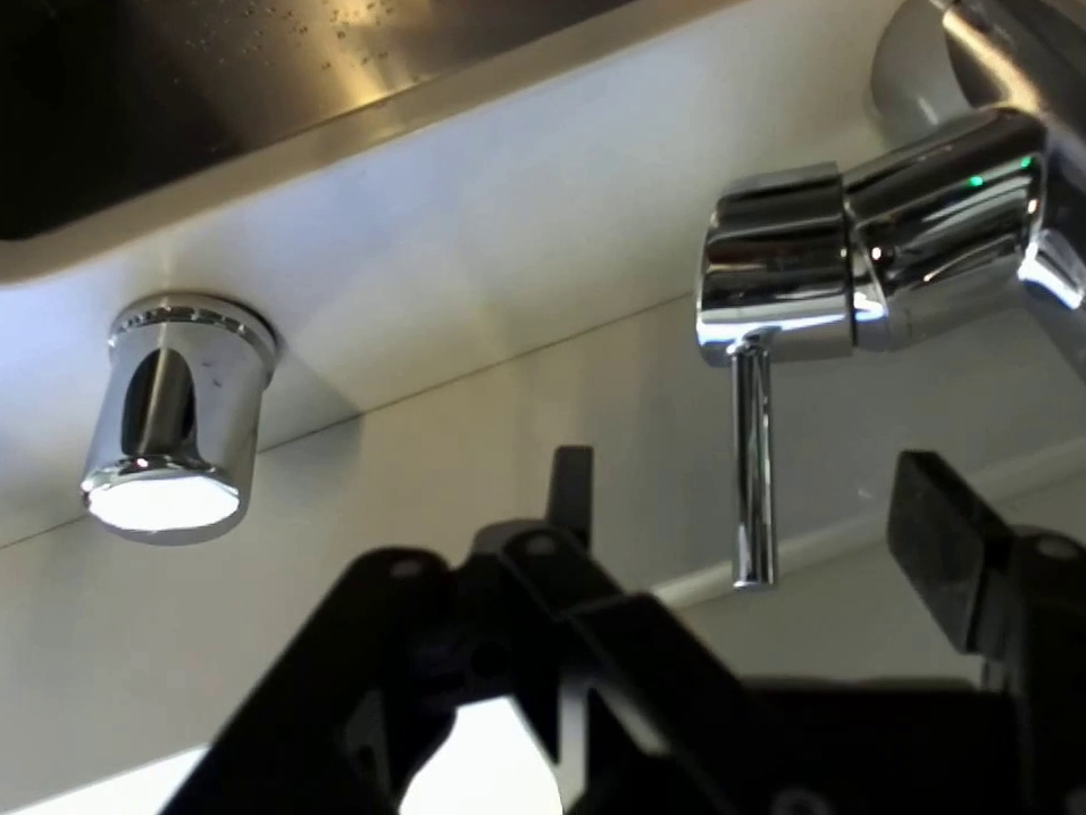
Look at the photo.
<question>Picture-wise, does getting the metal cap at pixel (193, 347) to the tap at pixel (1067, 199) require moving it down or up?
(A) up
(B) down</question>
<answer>A</answer>
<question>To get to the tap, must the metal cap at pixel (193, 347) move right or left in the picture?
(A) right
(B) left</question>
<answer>A</answer>
